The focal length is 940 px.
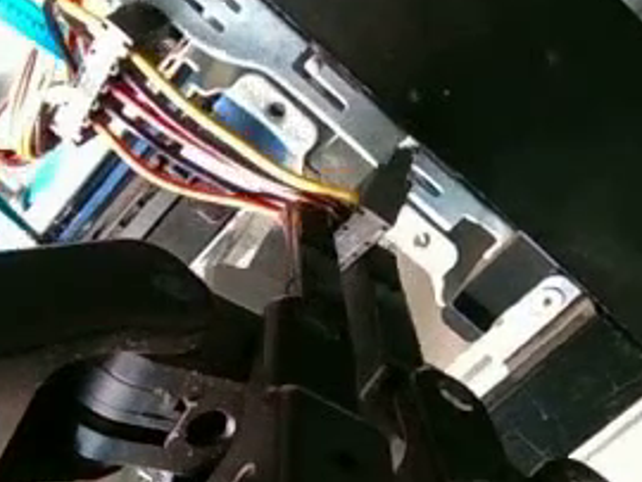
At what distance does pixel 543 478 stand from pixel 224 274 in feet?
0.281

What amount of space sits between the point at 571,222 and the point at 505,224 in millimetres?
12

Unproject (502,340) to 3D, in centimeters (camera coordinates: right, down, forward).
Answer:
(3.4, 1.9, 17.6)

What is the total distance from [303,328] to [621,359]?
2.95 inches

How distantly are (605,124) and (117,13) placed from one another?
83 mm

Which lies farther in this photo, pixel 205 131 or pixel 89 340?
pixel 205 131

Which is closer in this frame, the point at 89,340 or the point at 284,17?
the point at 89,340

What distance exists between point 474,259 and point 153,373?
8.1cm

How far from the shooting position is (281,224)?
6.94 inches

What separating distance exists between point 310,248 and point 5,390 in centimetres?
6.7

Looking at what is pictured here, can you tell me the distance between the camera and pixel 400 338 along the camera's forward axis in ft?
0.463

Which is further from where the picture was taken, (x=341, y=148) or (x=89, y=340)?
(x=341, y=148)

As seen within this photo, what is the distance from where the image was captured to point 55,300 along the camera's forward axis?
0.318ft

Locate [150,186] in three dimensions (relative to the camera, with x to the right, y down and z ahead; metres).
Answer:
(-0.033, -0.010, 0.182)

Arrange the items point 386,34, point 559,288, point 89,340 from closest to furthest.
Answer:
point 89,340, point 386,34, point 559,288

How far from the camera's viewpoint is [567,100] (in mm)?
155

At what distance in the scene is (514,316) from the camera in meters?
0.175

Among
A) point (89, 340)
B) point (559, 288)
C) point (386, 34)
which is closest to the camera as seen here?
point (89, 340)

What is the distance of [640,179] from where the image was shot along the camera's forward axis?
0.159m

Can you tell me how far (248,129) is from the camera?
173 mm

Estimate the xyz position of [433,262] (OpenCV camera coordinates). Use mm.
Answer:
(21, 4, 182)

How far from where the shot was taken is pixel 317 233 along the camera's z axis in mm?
156

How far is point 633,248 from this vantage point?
163mm
